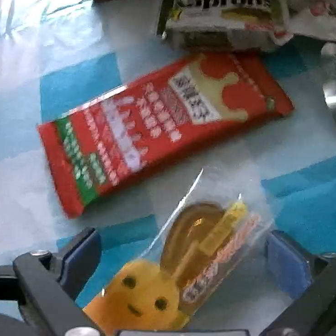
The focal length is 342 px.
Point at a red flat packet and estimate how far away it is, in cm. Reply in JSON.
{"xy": [161, 124], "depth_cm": 17.4}
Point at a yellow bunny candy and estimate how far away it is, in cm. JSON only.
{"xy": [179, 278], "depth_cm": 14.0}
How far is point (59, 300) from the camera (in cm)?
7.3
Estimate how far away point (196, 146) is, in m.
0.17
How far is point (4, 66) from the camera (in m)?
0.22
